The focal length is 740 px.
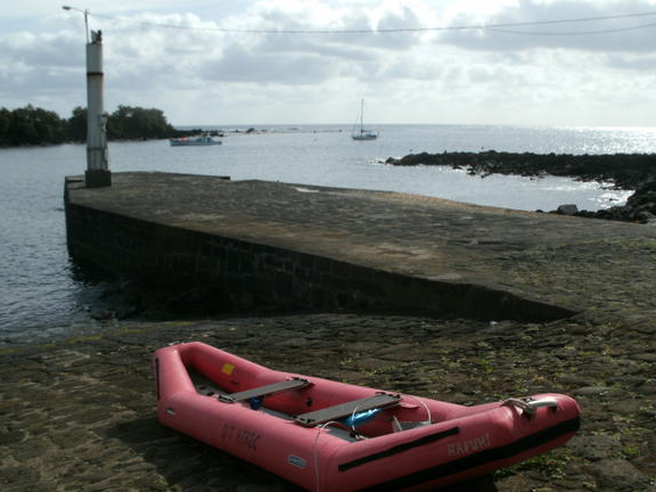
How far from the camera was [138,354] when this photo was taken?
652 centimetres

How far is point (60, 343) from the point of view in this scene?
289 inches

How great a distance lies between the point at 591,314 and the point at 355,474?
315 cm

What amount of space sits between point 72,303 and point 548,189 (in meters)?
30.5

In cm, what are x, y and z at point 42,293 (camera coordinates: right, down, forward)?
(-491, 81, 1272)

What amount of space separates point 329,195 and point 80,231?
18.6ft

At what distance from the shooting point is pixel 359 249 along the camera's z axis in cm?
897

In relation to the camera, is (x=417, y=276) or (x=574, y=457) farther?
(x=417, y=276)

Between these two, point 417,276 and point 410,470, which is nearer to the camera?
point 410,470

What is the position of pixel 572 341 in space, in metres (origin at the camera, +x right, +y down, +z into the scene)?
(1.75, 0.68, 5.25)

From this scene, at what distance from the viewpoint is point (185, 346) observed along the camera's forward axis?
17.3 feet

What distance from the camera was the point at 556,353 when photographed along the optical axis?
5.05 metres

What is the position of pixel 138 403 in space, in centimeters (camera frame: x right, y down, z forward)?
(-131, 109, 509)

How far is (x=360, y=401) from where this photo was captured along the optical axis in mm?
3831

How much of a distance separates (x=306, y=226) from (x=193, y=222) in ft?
7.18

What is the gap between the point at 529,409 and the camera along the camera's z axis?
3.23 m

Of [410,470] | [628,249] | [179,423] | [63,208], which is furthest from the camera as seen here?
[63,208]

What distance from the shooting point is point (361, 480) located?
3.16 m

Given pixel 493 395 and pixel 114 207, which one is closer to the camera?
pixel 493 395

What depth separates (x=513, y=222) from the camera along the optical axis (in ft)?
36.5

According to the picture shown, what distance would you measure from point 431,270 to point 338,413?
397 cm

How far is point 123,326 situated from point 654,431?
7.09m

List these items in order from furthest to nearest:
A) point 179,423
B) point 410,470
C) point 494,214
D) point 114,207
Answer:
1. point 114,207
2. point 494,214
3. point 179,423
4. point 410,470
